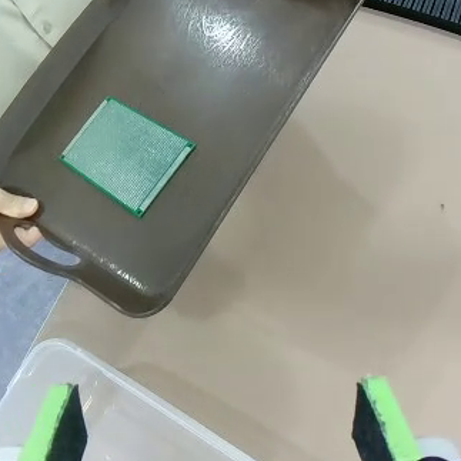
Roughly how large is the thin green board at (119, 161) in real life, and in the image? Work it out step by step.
Physical size ≈ 9.0 cm
Opposite edges: (99, 189), (151, 119)
Size in pixels = √((151 − 99)² + (189 − 119)²) = 87 px
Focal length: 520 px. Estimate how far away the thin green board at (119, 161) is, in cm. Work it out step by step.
Depth = focal length × physical size ÷ size in pixels = 520 × 9.0 ÷ 87 = 53.8 cm
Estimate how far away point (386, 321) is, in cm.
56.9
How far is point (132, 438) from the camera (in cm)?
57.3
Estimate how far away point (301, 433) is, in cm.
54.0
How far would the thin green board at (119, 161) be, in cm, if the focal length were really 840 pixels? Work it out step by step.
Depth = focal length × physical size ÷ size in pixels = 840 × 9.0 ÷ 87 = 86.9 cm
